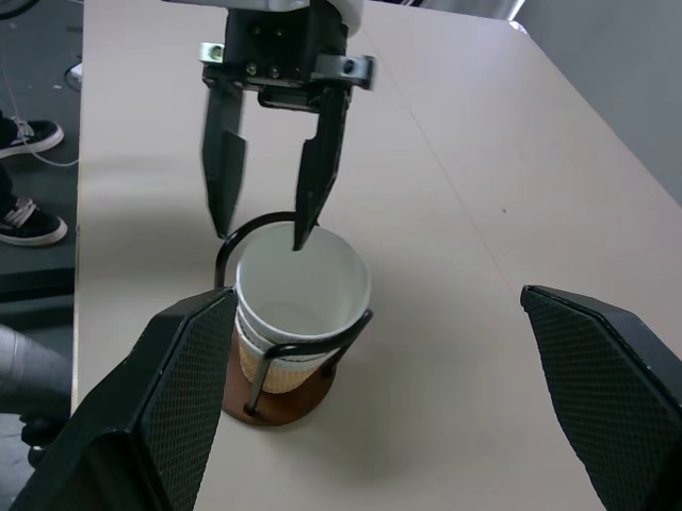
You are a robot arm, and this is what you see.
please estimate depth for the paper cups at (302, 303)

28.6 cm.

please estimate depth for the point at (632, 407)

6.6 cm.

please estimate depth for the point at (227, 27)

19.0 cm.

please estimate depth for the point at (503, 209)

50.7 cm.

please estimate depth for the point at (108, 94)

44.5 cm.

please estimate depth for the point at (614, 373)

7.0 cm.

